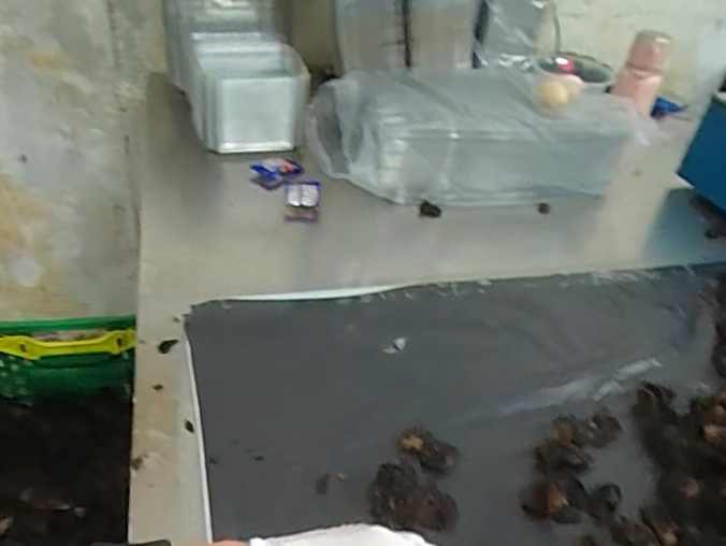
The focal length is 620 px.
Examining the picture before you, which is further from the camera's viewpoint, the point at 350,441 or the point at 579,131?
the point at 579,131

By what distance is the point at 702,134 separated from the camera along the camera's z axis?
1.125 meters

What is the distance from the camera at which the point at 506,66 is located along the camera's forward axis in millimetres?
1282

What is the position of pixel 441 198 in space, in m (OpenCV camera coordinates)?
(0.127, -0.120, 1.001)

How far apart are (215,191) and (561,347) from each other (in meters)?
0.594

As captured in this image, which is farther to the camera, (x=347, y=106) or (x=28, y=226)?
(x=28, y=226)

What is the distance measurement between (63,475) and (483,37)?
1.112 meters

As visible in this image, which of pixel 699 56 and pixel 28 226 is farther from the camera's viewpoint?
pixel 699 56

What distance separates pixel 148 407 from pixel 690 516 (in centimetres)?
50.6

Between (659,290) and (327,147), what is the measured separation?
568 millimetres

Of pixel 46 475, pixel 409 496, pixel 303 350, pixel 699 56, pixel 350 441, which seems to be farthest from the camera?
pixel 699 56

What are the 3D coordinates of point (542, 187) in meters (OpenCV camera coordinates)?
(0.301, -0.143, 1.040)

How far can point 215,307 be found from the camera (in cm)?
72.7

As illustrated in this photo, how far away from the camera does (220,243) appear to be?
0.878 m

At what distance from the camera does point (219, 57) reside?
1126 millimetres

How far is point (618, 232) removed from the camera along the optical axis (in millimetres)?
1042

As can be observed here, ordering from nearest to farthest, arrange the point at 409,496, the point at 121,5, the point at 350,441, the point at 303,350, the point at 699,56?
the point at 409,496, the point at 350,441, the point at 303,350, the point at 121,5, the point at 699,56

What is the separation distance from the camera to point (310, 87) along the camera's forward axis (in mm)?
1080

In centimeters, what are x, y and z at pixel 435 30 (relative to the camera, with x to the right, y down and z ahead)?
(13.0, -43.4, 111.3)

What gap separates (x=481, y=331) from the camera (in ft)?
2.406

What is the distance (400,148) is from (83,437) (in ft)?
2.295

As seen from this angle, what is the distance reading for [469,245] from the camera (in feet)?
3.146

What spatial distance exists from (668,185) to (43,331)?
1.192 metres
